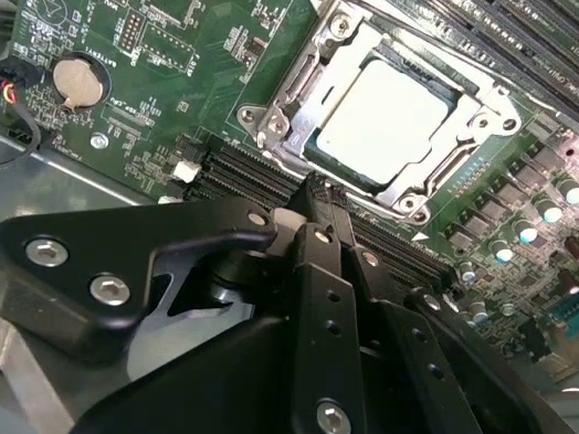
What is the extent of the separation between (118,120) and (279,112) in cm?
7.1

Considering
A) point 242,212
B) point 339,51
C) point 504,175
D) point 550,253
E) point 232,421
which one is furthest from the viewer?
point 550,253

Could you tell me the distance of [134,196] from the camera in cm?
21.0

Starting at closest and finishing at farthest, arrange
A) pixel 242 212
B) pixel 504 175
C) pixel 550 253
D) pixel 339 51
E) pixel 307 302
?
pixel 307 302
pixel 242 212
pixel 339 51
pixel 504 175
pixel 550 253

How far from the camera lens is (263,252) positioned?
0.110 m

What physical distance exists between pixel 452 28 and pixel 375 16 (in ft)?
0.096

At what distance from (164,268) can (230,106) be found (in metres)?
0.114

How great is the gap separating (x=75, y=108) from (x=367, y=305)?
152 millimetres

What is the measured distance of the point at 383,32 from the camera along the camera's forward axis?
16.1cm

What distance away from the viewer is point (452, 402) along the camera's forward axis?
0.076m

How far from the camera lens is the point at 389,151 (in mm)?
185

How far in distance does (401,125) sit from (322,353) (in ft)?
0.416

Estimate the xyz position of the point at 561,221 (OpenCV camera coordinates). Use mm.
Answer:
(130, 2, 208)

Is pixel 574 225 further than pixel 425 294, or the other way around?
pixel 574 225

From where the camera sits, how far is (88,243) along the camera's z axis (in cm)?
7.6

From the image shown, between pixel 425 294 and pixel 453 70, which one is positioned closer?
pixel 425 294

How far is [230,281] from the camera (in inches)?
4.20

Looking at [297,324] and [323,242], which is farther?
[323,242]

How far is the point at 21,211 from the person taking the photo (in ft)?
0.564

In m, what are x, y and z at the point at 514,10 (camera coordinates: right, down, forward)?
(0.080, -0.074, 0.157)

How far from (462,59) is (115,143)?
150 millimetres

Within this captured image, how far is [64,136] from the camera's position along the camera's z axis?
19.8 cm

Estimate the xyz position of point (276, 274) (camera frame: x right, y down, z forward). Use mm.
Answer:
(-3, 15, 113)
